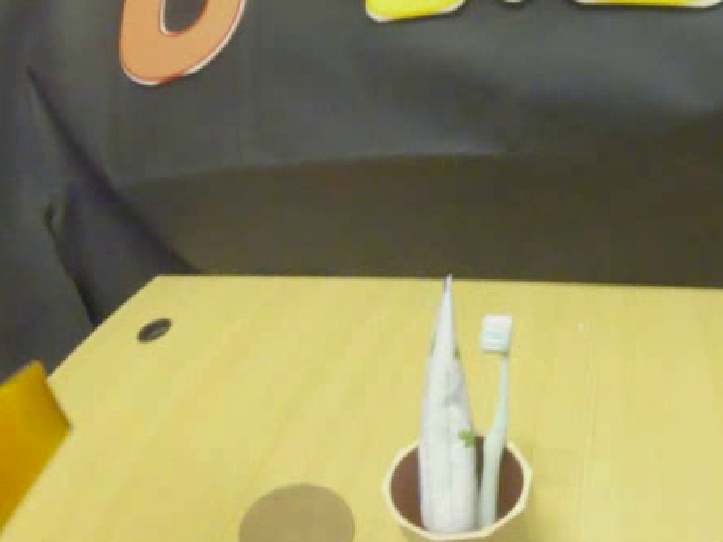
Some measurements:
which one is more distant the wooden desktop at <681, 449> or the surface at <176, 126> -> The more distant is the surface at <176, 126>.
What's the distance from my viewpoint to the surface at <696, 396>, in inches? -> 13.7 in, roughly.
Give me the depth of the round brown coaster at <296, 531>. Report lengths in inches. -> Around 13.2 in.
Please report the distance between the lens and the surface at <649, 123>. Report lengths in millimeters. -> Estimated at 402 mm.
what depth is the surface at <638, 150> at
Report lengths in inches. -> Depth: 16.6 in.
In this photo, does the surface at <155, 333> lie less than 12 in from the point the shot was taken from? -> No.
